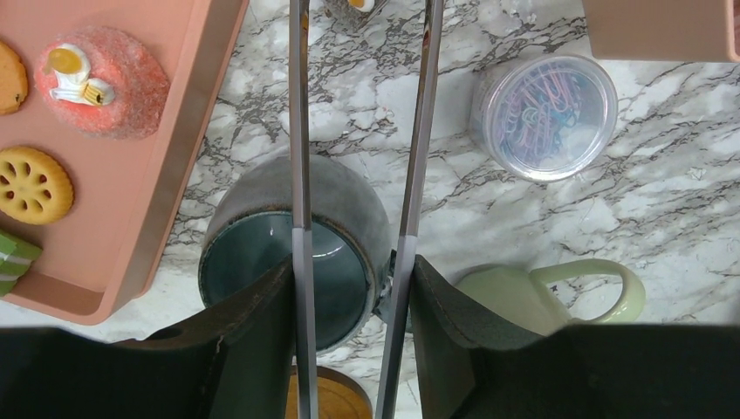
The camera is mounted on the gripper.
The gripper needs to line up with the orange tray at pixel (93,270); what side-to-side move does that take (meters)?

left by 0.174 meters

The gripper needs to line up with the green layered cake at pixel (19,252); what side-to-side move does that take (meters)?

left by 0.197 meters

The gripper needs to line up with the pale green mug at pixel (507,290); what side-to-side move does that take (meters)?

right by 0.090 meters

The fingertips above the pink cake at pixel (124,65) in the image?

no

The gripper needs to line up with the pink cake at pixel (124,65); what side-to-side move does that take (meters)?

left by 0.109 meters

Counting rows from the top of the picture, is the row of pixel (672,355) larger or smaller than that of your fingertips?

larger

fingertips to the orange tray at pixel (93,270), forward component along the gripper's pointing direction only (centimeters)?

approximately 4.8 centimeters

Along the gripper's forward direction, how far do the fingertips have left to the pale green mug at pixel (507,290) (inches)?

approximately 1.2 inches

